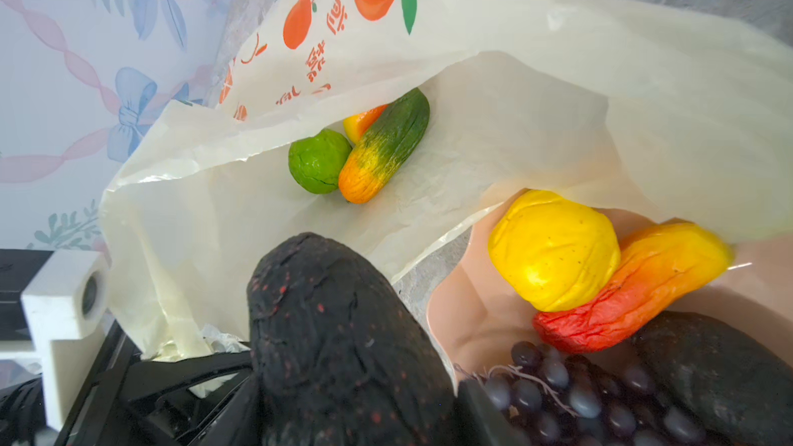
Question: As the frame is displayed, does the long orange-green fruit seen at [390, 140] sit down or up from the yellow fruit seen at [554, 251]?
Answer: up

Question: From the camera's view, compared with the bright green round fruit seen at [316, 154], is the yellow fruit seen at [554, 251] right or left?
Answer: right

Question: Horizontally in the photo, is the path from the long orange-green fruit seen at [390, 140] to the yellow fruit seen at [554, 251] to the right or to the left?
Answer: right

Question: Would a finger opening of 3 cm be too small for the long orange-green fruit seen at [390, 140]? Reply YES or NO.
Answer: YES

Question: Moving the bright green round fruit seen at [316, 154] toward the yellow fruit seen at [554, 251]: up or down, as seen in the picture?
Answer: down

